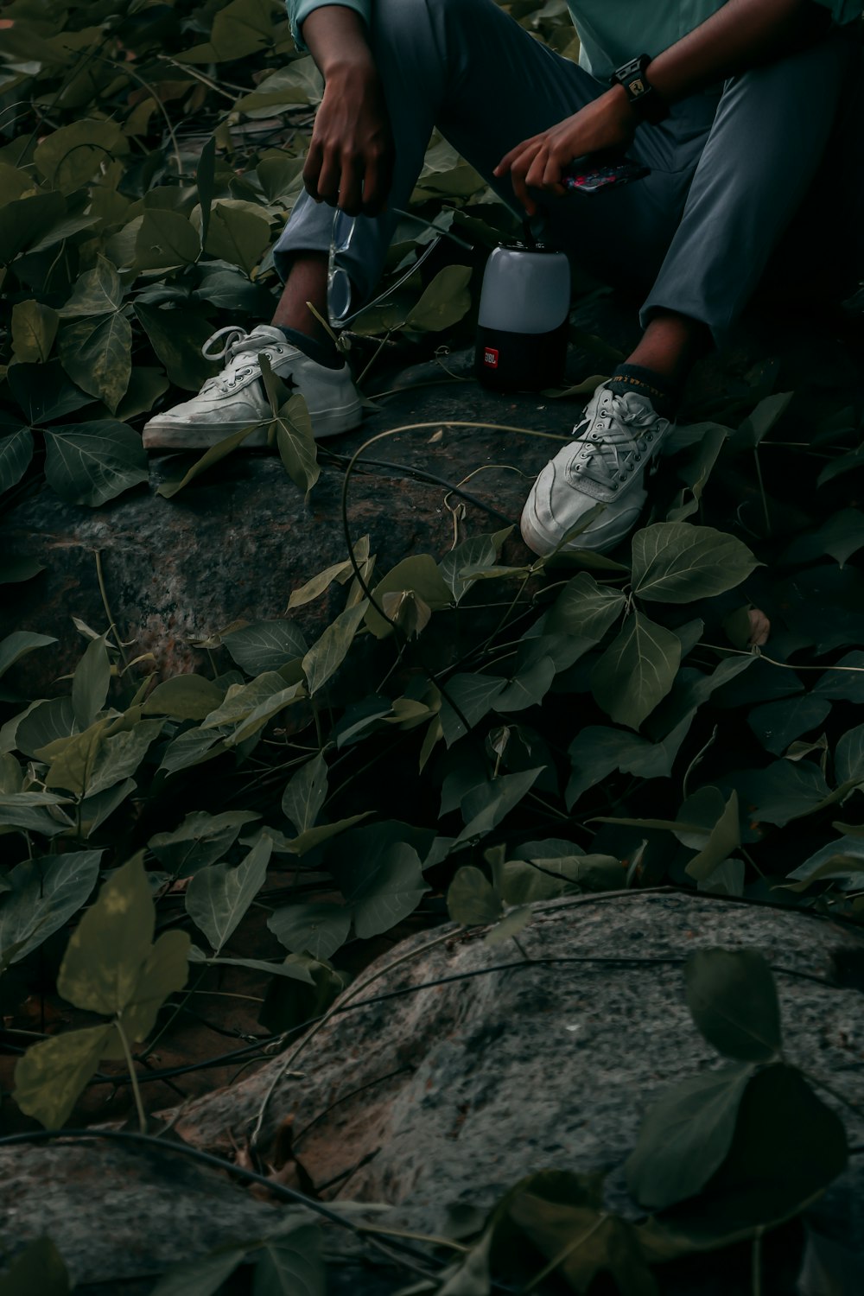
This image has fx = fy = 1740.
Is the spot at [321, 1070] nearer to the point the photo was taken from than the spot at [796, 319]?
yes
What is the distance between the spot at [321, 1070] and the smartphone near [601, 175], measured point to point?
1.17 m
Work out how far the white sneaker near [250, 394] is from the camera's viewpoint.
2.15 m
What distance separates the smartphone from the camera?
2.14 m
